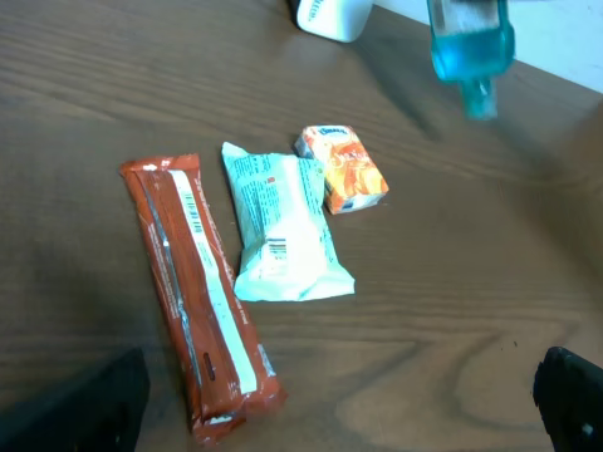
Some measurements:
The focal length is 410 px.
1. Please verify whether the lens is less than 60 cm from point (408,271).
Yes
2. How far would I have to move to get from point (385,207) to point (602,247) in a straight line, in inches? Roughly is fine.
13 in
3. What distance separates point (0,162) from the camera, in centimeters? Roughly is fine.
25 cm
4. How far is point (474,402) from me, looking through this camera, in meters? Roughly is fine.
0.29 m
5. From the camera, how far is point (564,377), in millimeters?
79 mm
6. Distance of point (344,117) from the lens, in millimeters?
417 mm
